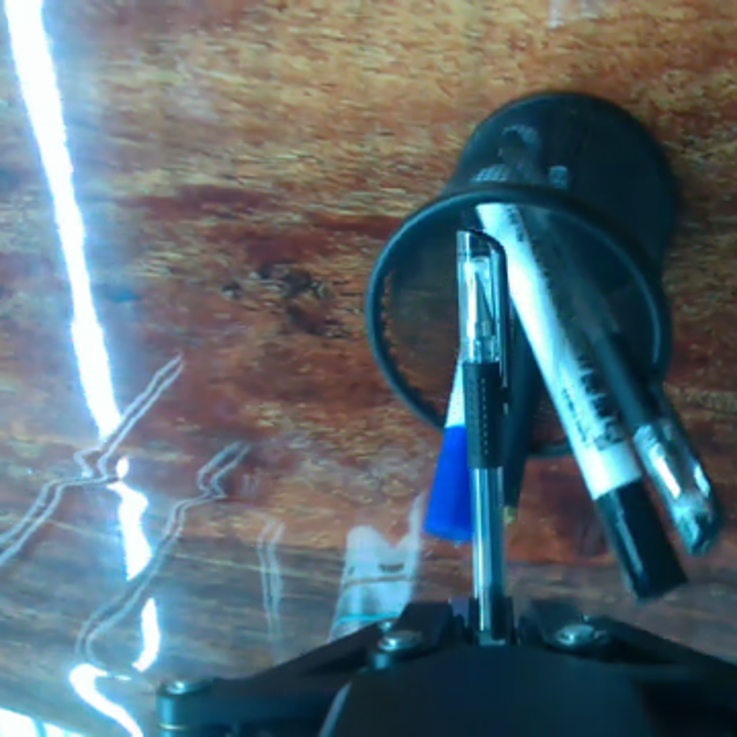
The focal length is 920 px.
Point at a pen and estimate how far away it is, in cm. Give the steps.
Pixel: (602, 449)
Edges: (556, 406), (601, 387)
Size in the image = sqrt((601 - 556)^2 + (406 - 387)^2) = 49 px
Physical size: about 1.5 cm
Depth = focal length * physical size / size in the image = 920 * 1.5 / 49 = 28.2 cm
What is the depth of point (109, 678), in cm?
58.4
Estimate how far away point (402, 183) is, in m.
0.357
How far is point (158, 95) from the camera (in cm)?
35.9
